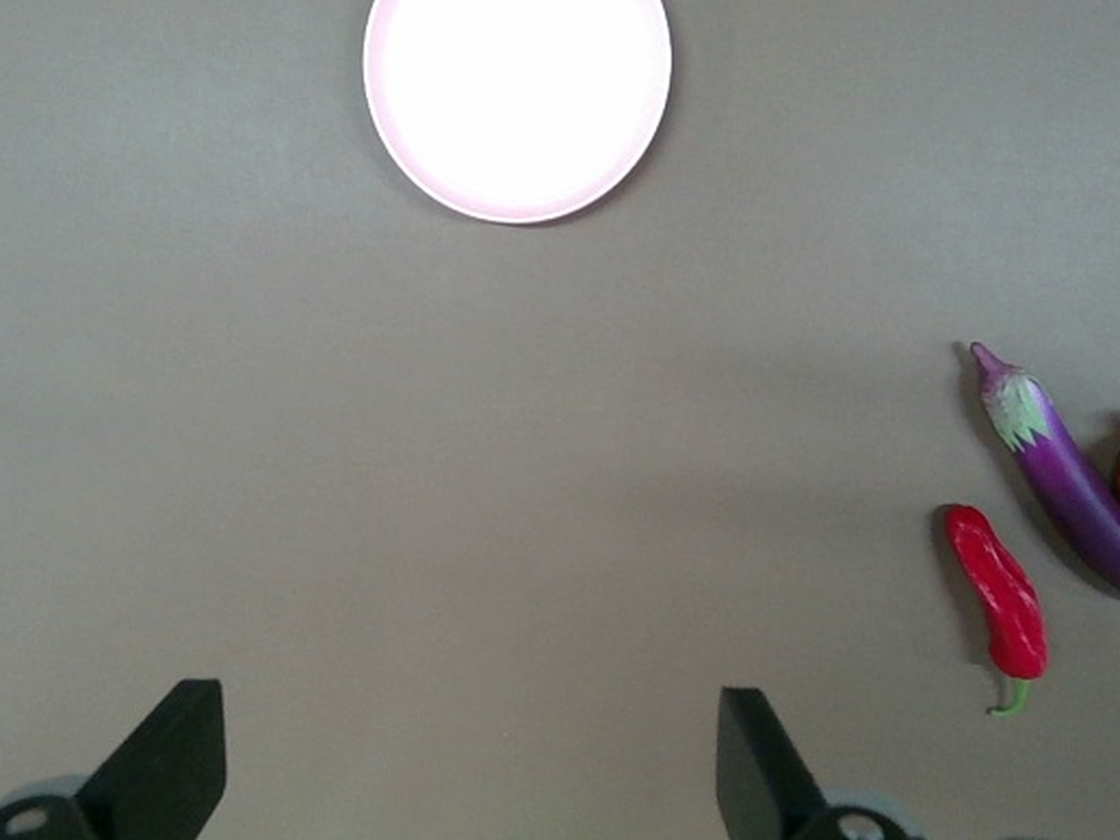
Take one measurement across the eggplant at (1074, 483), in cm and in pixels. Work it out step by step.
Real size ~ 4.2 cm
Edges: (1043, 508), (1094, 468)
Size in the image = sqrt((1094 - 1043)**2 + (508 - 468)**2) = 65 px
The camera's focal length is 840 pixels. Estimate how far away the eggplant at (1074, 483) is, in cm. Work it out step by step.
Depth = focal length * real size / size in the image = 840 * 4.2 / 65 = 54.3 cm
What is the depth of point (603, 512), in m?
0.625
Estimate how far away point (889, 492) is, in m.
0.612
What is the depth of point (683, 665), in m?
0.648
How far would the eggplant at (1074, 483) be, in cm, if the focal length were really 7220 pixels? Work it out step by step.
Depth = focal length * real size / size in the image = 7220 * 4.2 / 65 = 466.5 cm
